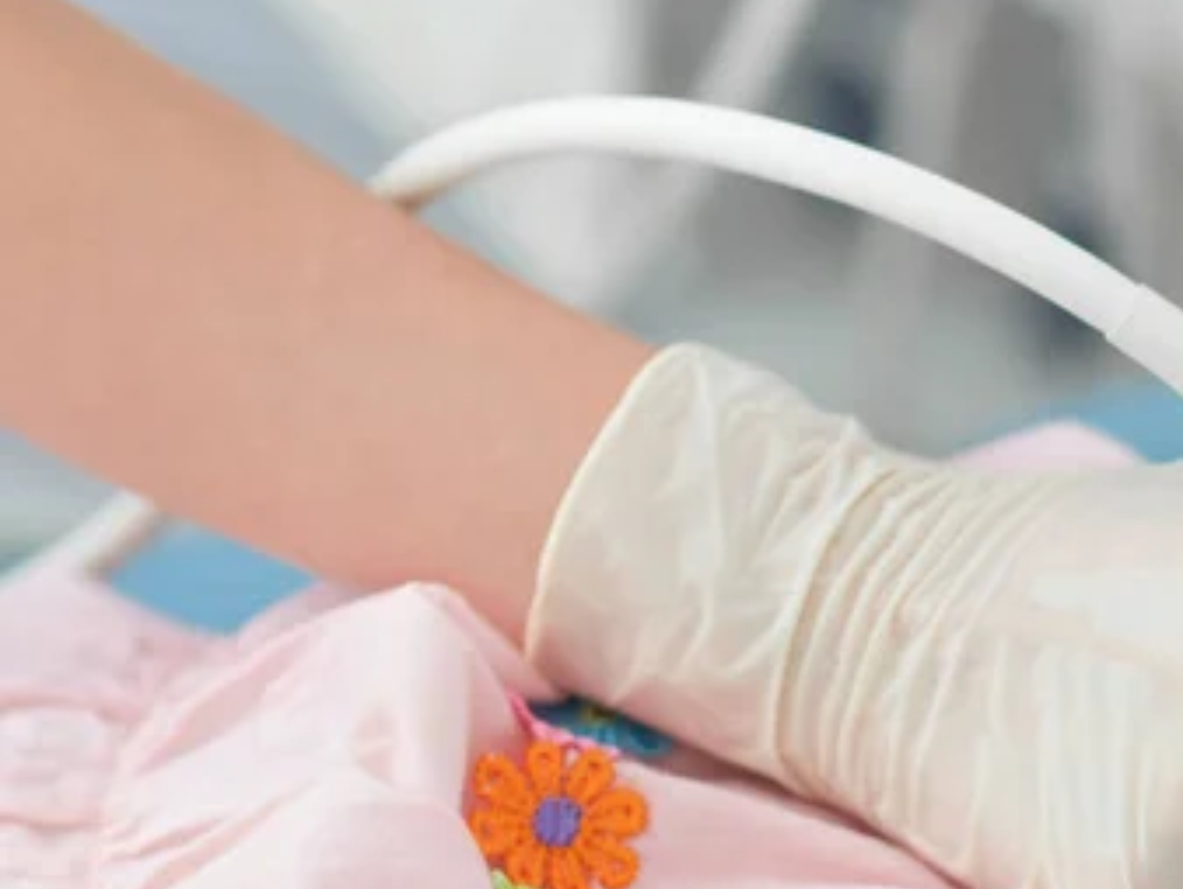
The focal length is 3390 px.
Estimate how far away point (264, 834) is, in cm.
56.9
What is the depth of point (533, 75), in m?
0.889
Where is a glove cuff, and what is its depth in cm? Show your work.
Pixel: (698, 551)
Edge pixels: (642, 719), (754, 369)
Apparent size = √((754 − 642)² + (719 − 369)²) = 367 px
Physical size ≈ 6.6 cm
Depth = focal length × physical size ÷ apparent size = 3390 × 6.6 ÷ 367 = 61.0 cm
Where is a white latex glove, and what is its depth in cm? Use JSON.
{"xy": [1097, 673], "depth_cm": 58.8}
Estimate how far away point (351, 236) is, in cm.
62.7
